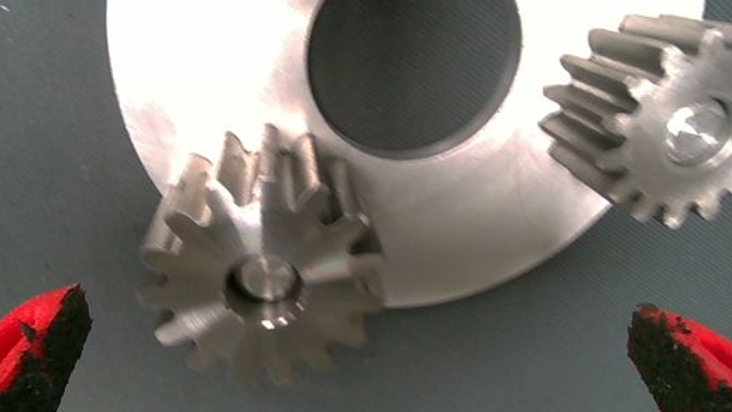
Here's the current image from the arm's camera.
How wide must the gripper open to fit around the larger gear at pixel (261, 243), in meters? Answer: 0.044m
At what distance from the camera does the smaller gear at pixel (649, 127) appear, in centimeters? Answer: 10.8cm
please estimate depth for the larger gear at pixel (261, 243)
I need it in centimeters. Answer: 10.5cm
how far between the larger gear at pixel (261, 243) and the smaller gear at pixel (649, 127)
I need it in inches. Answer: 3.1in
